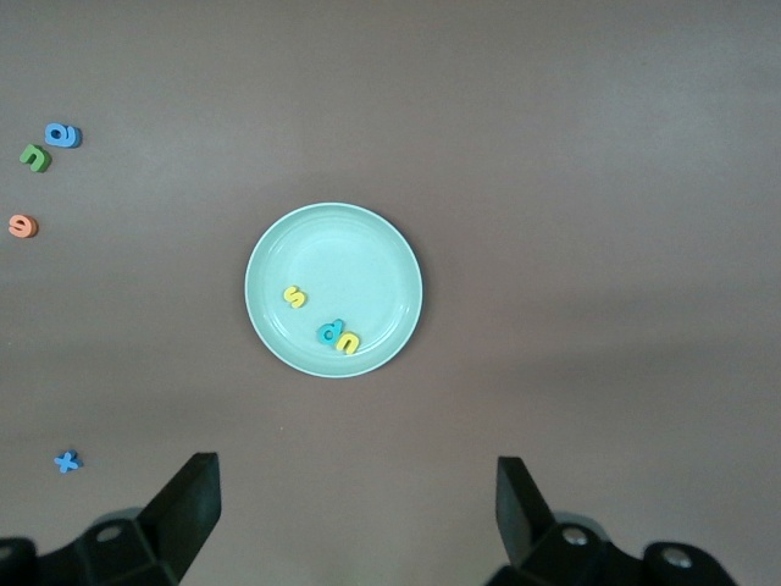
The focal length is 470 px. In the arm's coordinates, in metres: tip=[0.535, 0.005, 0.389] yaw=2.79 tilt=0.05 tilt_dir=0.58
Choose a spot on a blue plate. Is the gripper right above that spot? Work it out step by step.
Blue plate: pixel (337, 250)
Going straight down, the gripper lands at: (390, 294)
Gap right in the image ≈ -0.060 m
Gap up in the image ≈ 0.051 m
Image right, in the arm's axes = (cos(yaw), sin(yaw)) = (cos(2.79), sin(2.79)) = (-0.939, 0.344)
Image up, in the arm's axes = (-sin(yaw), cos(yaw)) = (-0.344, -0.939)
Move = gap right × image right + gap up × image up = -0.060 × (-0.939, 0.344) + 0.051 × (-0.344, -0.939) = (0.039, -0.069) m
New position = tip + move = (0.535, 0.005) + (0.039, -0.069) = (0.574, -0.064) m
Distance to move = √(0.039² + (-0.069)²) = 0.079 m
Lined up (within 0.02 m)? 0.079 ≥ 0.02, so no
